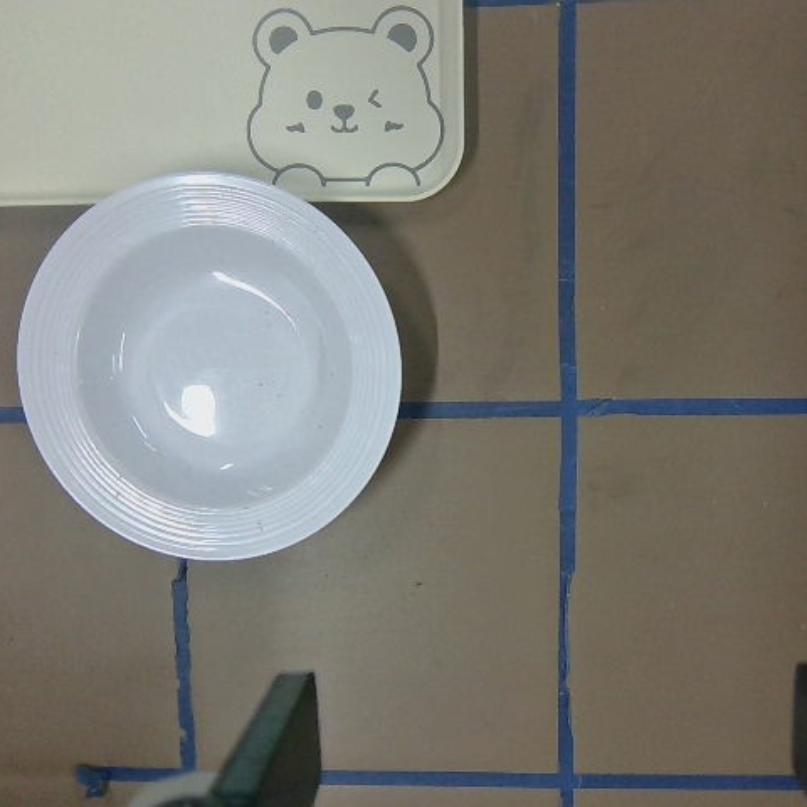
end effector lateral offset to the white round plate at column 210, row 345 ... 18.4cm to the left.
lens-to-white round plate distance ... 47.1cm.
wrist-cam vertical offset from the tool axis to the white round plate ... 6.4cm up.
